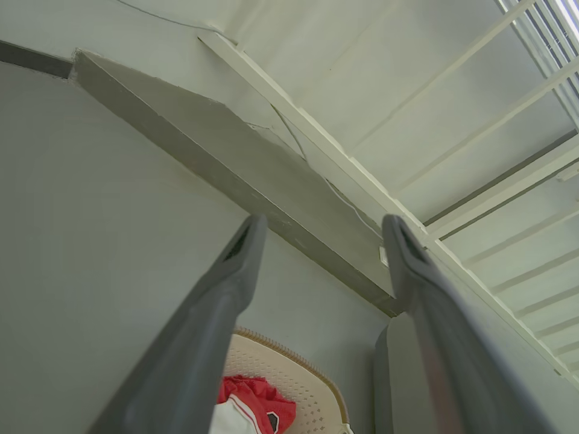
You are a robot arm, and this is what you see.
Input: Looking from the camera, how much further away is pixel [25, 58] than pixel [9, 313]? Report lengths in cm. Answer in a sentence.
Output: Compared with pixel [9, 313], pixel [25, 58] is farther from the lens by 18.9 centimeters.
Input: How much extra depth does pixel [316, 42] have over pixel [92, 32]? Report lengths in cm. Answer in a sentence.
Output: The distance from the camera to pixel [316, 42] minus the distance to pixel [92, 32] comes out to 20.8 centimeters.
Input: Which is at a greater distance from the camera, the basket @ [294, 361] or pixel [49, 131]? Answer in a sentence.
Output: Of the two, the basket @ [294, 361] and pixel [49, 131], the farther is pixel [49, 131].
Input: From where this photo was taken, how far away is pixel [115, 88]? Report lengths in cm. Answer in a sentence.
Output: The z-distance from the camera to pixel [115, 88] is 65.2 centimeters.
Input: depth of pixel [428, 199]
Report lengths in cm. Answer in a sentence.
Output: In this image, the depth of pixel [428, 199] is roughly 100.9 centimeters.
